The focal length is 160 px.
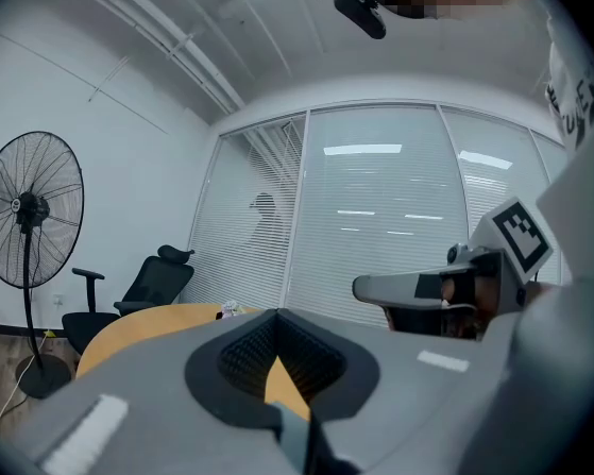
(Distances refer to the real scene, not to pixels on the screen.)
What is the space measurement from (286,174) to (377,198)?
69.3 centimetres

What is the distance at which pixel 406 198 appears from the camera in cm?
89.5

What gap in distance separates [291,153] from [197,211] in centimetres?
112.7

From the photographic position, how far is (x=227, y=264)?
1.223 metres

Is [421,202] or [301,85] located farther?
[301,85]

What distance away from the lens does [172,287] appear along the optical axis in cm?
93.8

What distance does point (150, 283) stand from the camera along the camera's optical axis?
92.2cm

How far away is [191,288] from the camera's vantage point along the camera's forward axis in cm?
131.2

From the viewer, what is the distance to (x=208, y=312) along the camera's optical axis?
0.711 meters

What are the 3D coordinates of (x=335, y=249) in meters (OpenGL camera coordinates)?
(0.237, -0.073, -0.987)

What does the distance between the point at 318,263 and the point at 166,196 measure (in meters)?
1.616

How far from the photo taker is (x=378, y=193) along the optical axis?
956 mm

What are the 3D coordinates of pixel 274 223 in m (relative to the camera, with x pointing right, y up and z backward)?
(-0.163, 0.102, -1.156)

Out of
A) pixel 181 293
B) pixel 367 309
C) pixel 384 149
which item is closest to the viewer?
pixel 367 309

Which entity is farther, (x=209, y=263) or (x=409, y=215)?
(x=209, y=263)

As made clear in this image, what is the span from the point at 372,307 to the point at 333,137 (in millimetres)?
1221

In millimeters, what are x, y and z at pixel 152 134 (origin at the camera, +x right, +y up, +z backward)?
(-1419, 1040, -1030)

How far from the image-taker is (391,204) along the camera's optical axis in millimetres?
922

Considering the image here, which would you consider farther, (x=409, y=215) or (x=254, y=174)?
(x=254, y=174)

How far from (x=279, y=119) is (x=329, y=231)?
1.225 meters

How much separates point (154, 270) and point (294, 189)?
4.331 ft

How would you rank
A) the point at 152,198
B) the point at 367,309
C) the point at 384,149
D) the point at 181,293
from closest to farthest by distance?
the point at 367,309, the point at 384,149, the point at 152,198, the point at 181,293

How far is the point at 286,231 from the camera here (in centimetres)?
111.2
